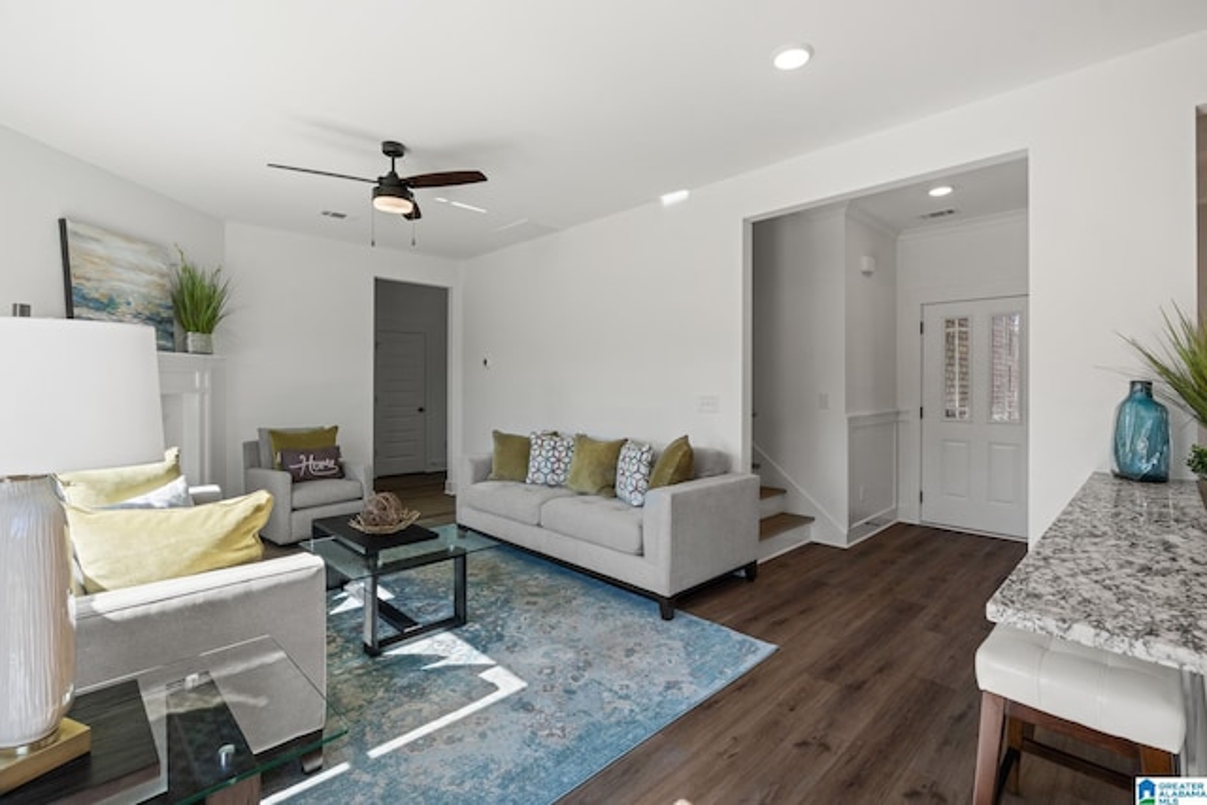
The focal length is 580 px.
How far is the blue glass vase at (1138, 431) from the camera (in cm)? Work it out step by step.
Endpoints: (1142, 380), (1141, 481)
Real size ≈ 37.9 cm
Size in pixels = √((1142 - 1141)² + (481 - 380)²) = 101 px
Depth = focal length × real size / size in pixels = 580 × 37.9 / 101 = 217.6 cm
